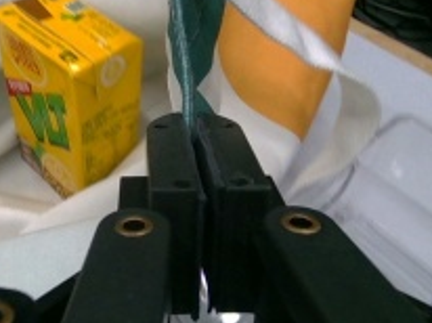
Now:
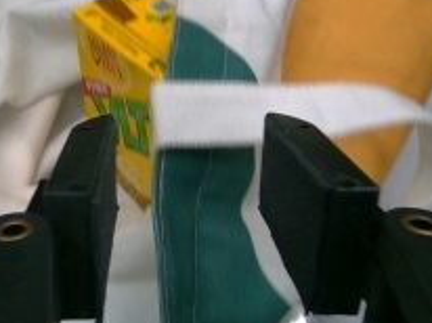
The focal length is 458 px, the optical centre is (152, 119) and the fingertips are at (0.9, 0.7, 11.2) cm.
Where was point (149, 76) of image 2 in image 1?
[62, 68]
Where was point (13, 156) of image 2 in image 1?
out of view
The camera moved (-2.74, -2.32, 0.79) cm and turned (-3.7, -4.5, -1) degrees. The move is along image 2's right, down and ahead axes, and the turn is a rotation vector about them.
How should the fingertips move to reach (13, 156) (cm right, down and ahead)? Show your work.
In image 1: out of view, so can't triangulate
Depth by eye ~ 25.6 cm
Right of the camera = (x - centre x) * depth / focal length = (13 - 152) * 25.6 / 458 = -7.8 cm
Down from the camera = (y - centre y) * depth / focal length = (156 - 119) * 25.6 / 458 = 2.1 cm
From the fingertips = (right, down, depth) - fingertips = (-7.8, 2.1, 25.6) - (0.9, 0.7, 11.2) = (-8.7, 1.4, 14.4) cm
Is that point where the fingertips would close? no
